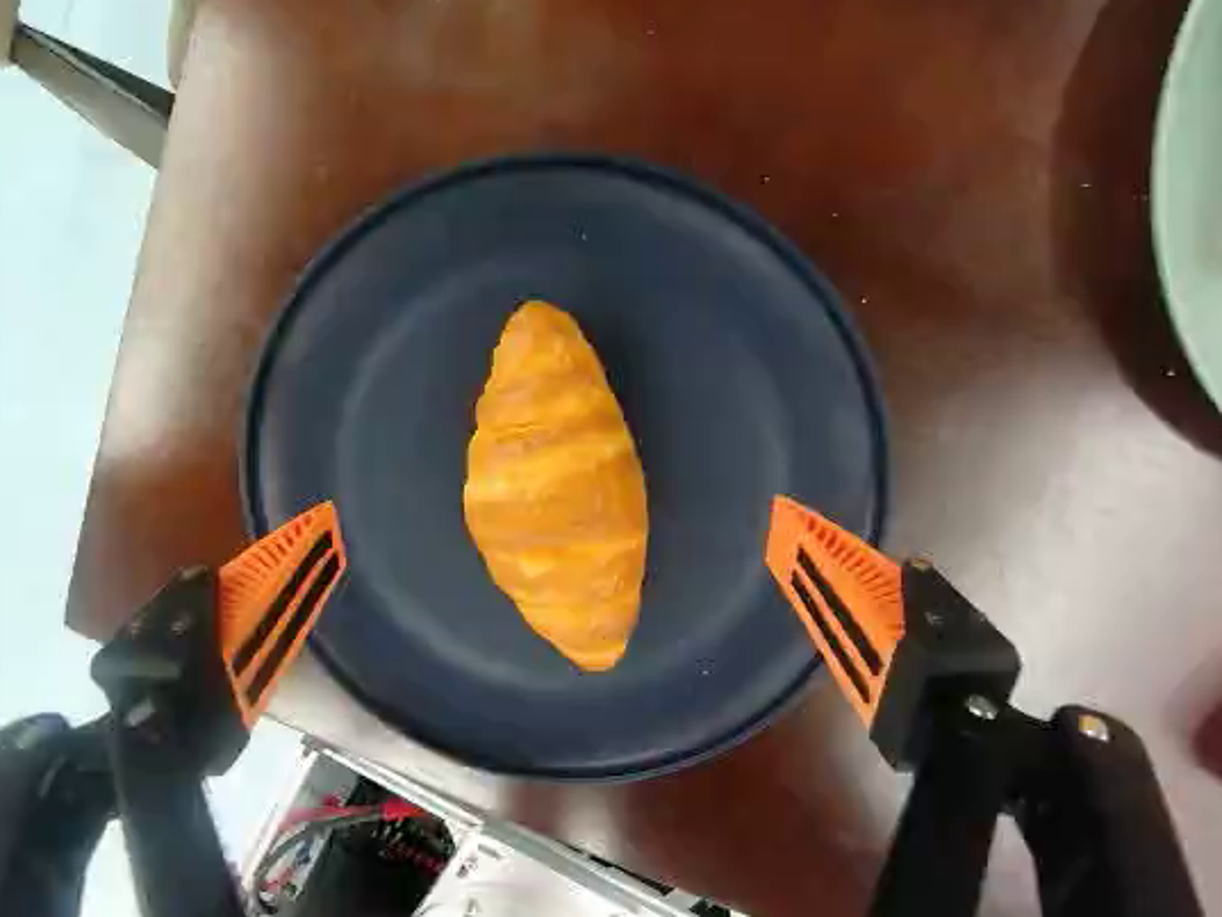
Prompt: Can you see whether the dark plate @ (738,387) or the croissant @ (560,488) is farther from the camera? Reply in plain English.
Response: Of the dark plate @ (738,387) and the croissant @ (560,488), the more distant from the viewpoint is the dark plate.

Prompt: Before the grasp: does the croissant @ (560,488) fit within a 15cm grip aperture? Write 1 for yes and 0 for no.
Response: 1

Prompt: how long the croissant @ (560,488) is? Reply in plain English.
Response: The longest measurement of the croissant @ (560,488) is around 12.8cm.

